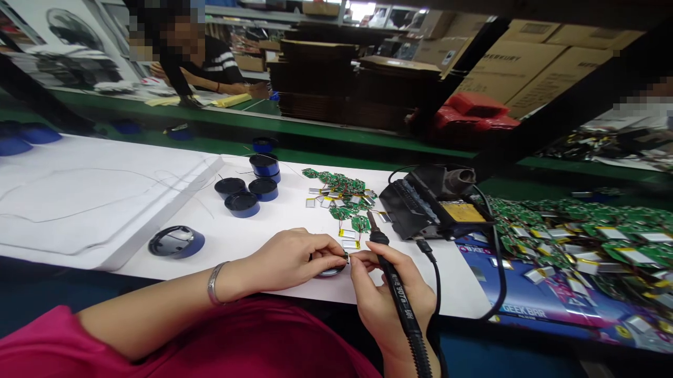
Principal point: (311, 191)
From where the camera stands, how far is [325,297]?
24.7cm

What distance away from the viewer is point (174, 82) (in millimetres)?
646

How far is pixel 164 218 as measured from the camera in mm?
308

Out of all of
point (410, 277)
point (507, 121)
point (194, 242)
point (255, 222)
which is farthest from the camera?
point (507, 121)

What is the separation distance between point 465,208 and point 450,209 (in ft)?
0.092

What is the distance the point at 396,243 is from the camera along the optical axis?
32.0cm

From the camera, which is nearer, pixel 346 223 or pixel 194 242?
pixel 194 242

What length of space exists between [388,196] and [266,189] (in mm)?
279

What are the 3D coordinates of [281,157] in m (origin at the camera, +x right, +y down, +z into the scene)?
(-0.105, -0.157, 0.573)

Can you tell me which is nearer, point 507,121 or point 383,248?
point 383,248

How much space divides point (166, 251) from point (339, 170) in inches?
15.64

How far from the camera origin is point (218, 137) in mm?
596

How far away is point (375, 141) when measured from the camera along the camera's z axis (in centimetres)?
66.3

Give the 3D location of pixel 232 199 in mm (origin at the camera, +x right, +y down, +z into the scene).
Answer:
(-152, 20, 317)

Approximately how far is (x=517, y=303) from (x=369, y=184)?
1.143 ft

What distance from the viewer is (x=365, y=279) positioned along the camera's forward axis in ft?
0.599

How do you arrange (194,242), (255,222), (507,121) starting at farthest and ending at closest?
(507,121)
(255,222)
(194,242)

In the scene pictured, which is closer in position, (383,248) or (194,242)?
(383,248)

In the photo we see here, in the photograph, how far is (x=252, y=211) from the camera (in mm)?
323

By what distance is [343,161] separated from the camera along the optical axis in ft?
2.084

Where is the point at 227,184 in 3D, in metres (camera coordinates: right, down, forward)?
(-0.177, -0.021, 0.344)

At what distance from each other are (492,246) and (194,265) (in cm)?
53.6

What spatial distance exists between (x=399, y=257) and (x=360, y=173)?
31.2 cm
